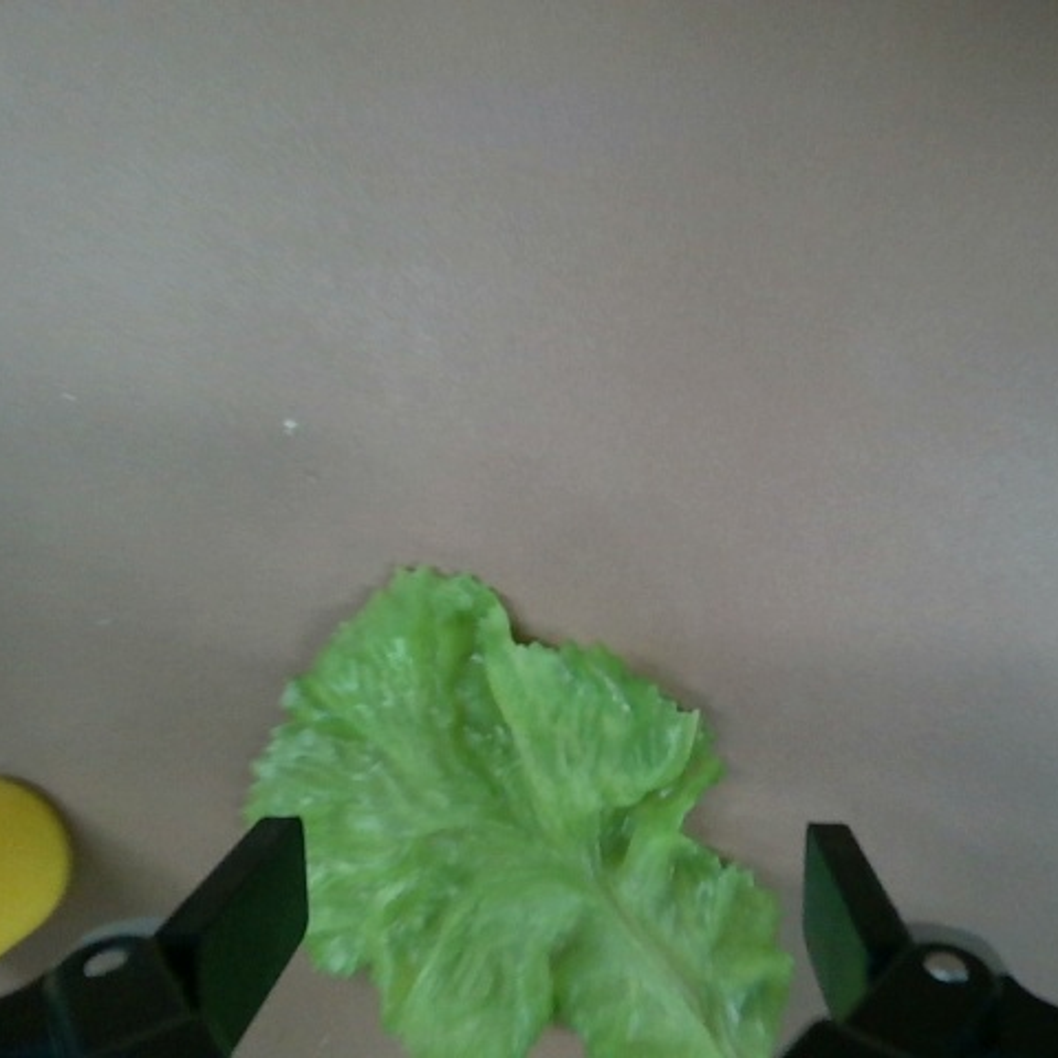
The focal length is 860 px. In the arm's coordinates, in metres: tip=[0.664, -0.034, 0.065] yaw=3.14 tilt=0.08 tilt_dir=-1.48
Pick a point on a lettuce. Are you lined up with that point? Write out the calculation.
Lettuce: pixel (492, 792)
Where the gripper would land: (573, 770)
Gap right in the picture ≈ -0.022 m
Gap up in the picture ≈ -0.009 m
Picture right, in the arm's axes = (cos(yaw), sin(yaw)) = (cos(3.14), sin(3.14)) = (-1.000, 0.002)
Picture up, in the arm's axes = (-sin(yaw), cos(yaw)) = (-0.002, -1.000)
Move = gap right × picture right + gap up × picture up = -0.022 × (-1.000, 0.002) + (-0.009) × (-0.002, -1.000) = (0.022, 0.009) m
Target = tip + move = (0.664, -0.034) + (0.022, 0.009) = (0.686, -0.025) m
Distance to move = √(0.022² + 0.009²) = 0.024 m
Lined up (within 0.02 m)? 0.024 ≥ 0.02, so no
